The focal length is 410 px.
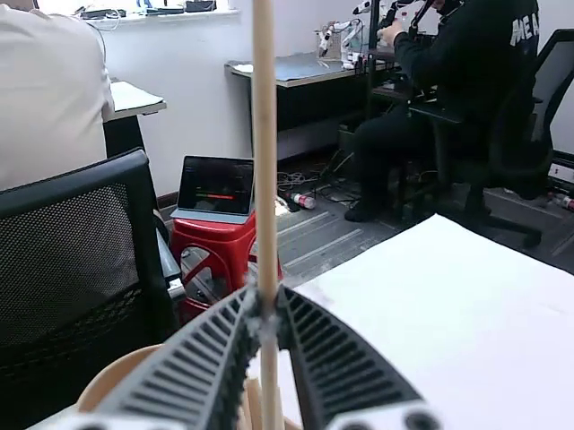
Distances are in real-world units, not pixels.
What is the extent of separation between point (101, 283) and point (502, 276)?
20.65 inches

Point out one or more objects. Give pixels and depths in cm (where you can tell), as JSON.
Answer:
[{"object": "red stool", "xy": [220, 255]}, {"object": "laptop", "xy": [216, 188], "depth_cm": 123.0}, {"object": "single wooden chopstick", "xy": [265, 134]}]

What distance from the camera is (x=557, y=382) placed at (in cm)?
39.6

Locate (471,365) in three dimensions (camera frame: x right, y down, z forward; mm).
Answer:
(193, 155, 412)

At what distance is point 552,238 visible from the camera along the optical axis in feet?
5.757

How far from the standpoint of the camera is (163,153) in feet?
6.596

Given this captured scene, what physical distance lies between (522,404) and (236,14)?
193.0cm

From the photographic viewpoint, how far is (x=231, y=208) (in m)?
1.219

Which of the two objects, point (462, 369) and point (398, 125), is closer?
point (462, 369)

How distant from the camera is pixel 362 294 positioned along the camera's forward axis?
485 mm

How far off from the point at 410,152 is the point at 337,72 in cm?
54.1

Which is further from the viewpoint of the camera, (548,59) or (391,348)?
(548,59)

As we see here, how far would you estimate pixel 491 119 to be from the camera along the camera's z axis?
4.692 feet

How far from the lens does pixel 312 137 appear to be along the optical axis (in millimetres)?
2437

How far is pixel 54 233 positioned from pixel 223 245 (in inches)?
26.10

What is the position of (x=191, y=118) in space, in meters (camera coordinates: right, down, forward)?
(-0.435, -0.459, 2.012)

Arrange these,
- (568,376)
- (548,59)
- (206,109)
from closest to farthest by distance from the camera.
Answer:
(568,376) < (548,59) < (206,109)

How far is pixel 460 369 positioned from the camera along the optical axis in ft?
1.339
